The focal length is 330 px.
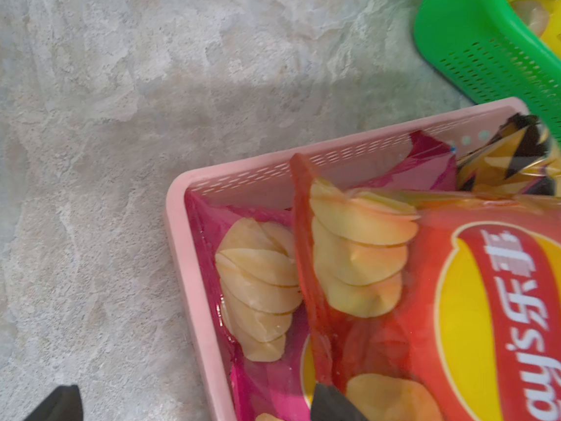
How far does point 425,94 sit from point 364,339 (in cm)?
34.4

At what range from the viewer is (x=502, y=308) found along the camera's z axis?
147 mm

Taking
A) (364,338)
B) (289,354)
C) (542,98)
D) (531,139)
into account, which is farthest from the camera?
(542,98)

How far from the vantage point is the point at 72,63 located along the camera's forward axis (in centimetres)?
22.2

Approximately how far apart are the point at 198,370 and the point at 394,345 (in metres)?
0.173

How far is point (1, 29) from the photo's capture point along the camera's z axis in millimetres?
198

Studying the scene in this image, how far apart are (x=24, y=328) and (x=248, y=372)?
0.508ft

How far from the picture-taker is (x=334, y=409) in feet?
0.283

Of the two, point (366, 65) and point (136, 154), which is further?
point (366, 65)

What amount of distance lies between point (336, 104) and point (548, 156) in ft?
0.533

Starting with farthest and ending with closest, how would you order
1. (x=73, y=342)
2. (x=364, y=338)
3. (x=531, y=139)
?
1. (x=531, y=139)
2. (x=73, y=342)
3. (x=364, y=338)

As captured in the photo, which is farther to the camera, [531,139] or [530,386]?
[531,139]

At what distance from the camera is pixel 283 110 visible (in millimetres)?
317

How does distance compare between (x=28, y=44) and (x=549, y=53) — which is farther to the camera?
(x=549, y=53)

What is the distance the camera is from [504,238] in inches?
6.29

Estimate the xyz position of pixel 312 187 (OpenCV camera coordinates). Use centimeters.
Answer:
(1.2, -0.9, 15.6)

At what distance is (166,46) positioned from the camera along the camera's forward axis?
0.862 feet

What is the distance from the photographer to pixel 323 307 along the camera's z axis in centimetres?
14.9

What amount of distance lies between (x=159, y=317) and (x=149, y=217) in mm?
73

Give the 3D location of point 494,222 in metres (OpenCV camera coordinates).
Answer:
(0.085, 0.005, 0.163)

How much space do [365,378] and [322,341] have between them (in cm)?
2.0

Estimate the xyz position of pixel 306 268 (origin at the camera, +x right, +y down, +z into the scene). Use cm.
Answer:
(1.0, 2.5, 15.6)

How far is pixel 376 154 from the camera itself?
271 millimetres
